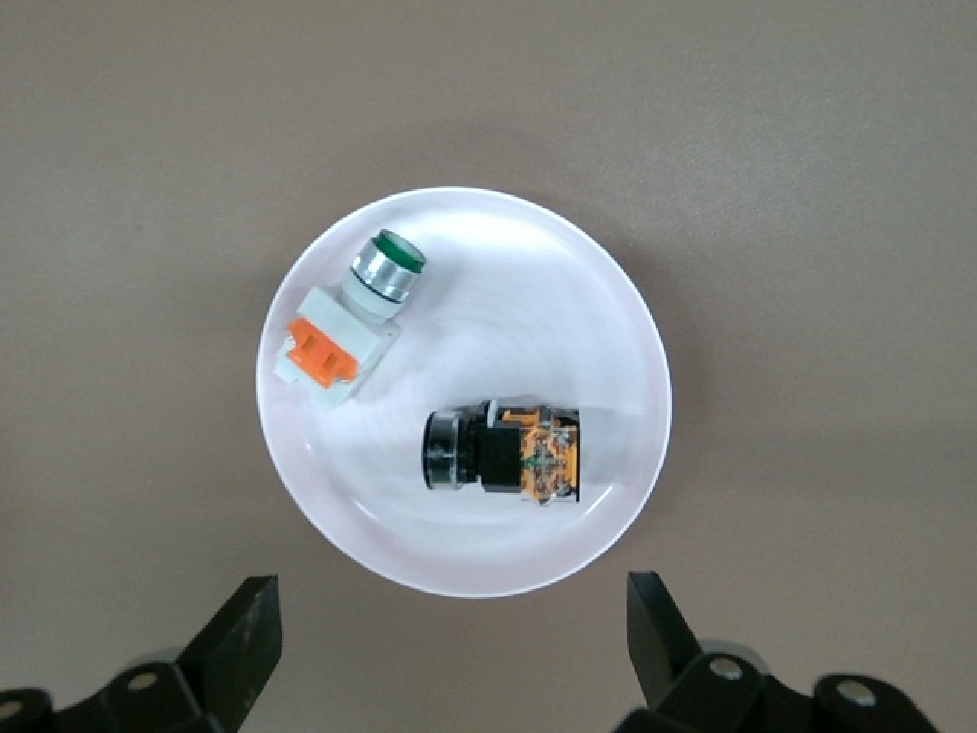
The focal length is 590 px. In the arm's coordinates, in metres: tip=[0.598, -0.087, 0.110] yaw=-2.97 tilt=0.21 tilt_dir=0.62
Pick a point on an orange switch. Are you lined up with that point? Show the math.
Orange switch: pixel (501, 452)
Where the gripper would land: (503, 469)
Gap right in the image: about -0.001 m
Gap up in the image: about 0.007 m
Image right, in the arm's axes = (cos(yaw), sin(yaw)) = (cos(-2.97), sin(-2.97)) = (-0.985, -0.171)
Image up, in the arm's axes = (-sin(yaw), cos(yaw)) = (0.171, -0.985)
Move = gap right * image right + gap up * image up = -0.001 * (-0.985, -0.171) + 0.007 * (0.171, -0.985) = (0.002, -0.007) m
Target = tip + move = (0.598, -0.087) + (0.002, -0.007) = (0.600, -0.094) m
Distance to move = sqrt(0.002^2 + (-0.007)^2) = 0.007 m
Lined up (within 0.02 m)? 0.007 < 0.02, so yes
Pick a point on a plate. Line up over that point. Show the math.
Plate: pixel (504, 274)
Where the gripper would land: (503, 469)
Gap right in the image: about -0.003 m
Gap up in the image: about 0.080 m
Image right, in the arm's axes = (cos(yaw), sin(yaw)) = (cos(-2.97), sin(-2.97)) = (-0.985, -0.171)
Image up, in the arm's axes = (-sin(yaw), cos(yaw)) = (0.171, -0.985)
Move = gap right * image right + gap up * image up = -0.003 * (-0.985, -0.171) + 0.080 * (0.171, -0.985) = (0.017, -0.078) m
Target = tip + move = (0.598, -0.087) + (0.017, -0.078) = (0.615, -0.165) m
Distance to move = sqrt(0.017^2 + (-0.078)^2) = 0.080 m
Already lined up (within 0.02 m)? 0.080 >= 0.02, so no
